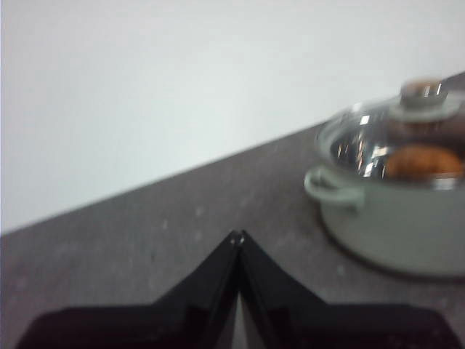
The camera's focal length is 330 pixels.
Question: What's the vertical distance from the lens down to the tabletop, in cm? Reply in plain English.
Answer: The camera is at 31.5 centimetres.

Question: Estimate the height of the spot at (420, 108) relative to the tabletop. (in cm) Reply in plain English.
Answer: It's 17.0 centimetres up.

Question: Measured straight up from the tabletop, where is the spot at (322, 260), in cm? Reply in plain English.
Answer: It's 0.0 centimetres up.

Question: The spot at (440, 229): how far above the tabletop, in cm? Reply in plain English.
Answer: Its height is 9.0 centimetres.

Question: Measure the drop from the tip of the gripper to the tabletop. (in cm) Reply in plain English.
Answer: The tips are 23.1 centimetres up.

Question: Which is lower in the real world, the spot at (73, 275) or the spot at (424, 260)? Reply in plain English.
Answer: It's the spot at (73, 275).

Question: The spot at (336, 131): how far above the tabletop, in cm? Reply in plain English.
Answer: It's 12.8 centimetres up.

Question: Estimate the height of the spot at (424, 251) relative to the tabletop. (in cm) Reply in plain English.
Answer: Its height is 6.0 centimetres.

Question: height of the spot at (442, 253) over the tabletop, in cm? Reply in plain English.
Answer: Its height is 6.0 centimetres.

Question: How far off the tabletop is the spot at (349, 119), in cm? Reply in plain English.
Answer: Its height is 13.2 centimetres.

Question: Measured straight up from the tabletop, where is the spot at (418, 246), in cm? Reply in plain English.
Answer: Its height is 6.7 centimetres.

